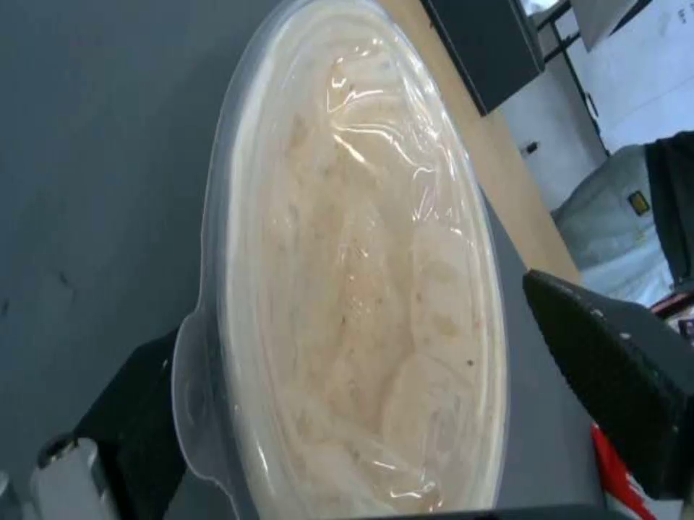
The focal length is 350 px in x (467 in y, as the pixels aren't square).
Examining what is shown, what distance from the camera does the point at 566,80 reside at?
2351 mm

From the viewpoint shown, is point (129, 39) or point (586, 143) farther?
point (586, 143)

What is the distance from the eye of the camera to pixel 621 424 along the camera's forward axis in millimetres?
81

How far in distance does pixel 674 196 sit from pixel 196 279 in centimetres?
120.5

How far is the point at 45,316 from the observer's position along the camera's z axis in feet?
0.338

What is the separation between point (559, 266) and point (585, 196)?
60.4cm

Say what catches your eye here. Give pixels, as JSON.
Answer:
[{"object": "bowl", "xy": [362, 276]}]

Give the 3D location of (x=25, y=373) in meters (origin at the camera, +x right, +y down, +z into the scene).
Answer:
(-0.088, 0.022, 0.097)

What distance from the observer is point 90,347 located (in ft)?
0.356

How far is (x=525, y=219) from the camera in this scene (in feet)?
1.768

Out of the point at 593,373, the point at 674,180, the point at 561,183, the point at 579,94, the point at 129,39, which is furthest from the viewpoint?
the point at 561,183

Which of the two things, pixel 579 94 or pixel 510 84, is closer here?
pixel 510 84

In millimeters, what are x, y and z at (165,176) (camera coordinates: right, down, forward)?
(-72, -27, 141)

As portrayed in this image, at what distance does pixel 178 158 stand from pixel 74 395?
0.077 metres

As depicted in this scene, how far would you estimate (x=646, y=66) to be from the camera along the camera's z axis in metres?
2.004

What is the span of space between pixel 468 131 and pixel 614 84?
91.52 inches

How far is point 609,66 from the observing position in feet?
6.807

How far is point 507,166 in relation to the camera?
1.819 feet
